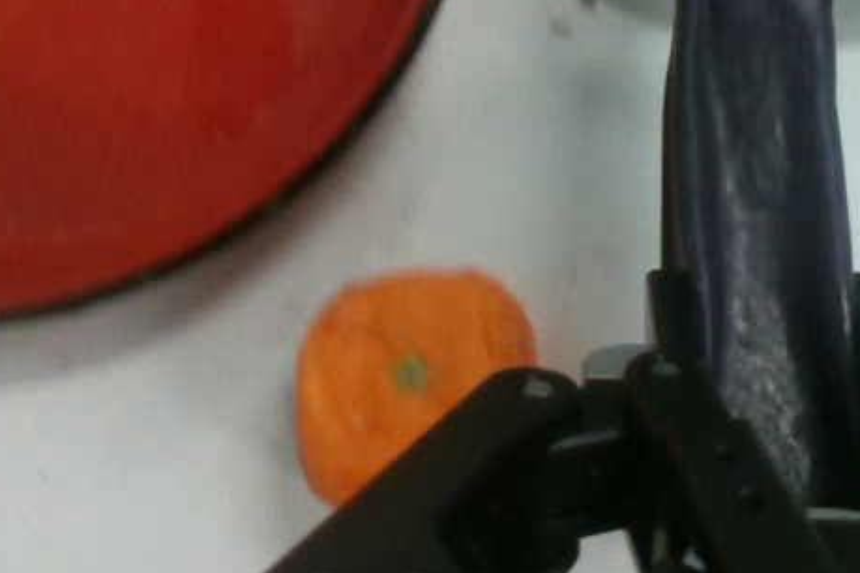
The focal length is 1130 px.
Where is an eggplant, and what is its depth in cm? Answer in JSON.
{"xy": [757, 235], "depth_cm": 17.0}
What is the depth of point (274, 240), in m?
0.307
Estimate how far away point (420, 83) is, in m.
0.319
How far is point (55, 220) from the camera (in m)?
0.308
